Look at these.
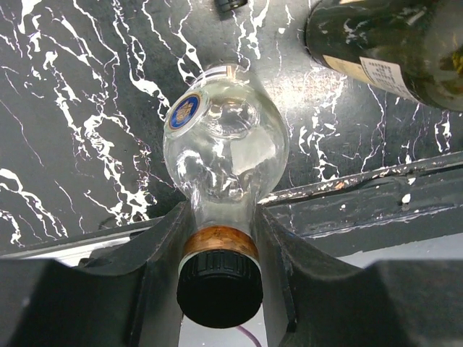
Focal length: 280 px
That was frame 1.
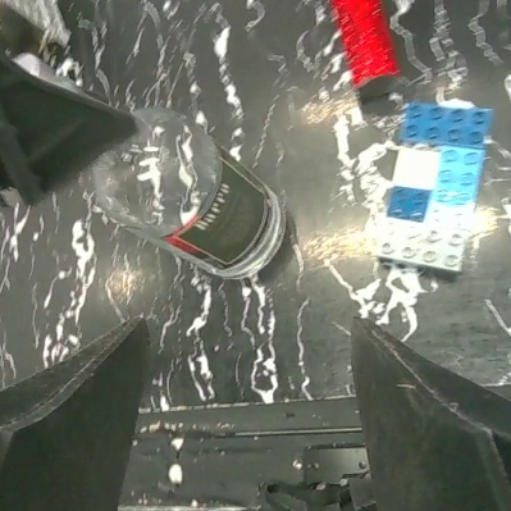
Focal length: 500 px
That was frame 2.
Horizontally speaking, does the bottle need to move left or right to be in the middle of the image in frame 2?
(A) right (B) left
A

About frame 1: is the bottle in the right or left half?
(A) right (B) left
A

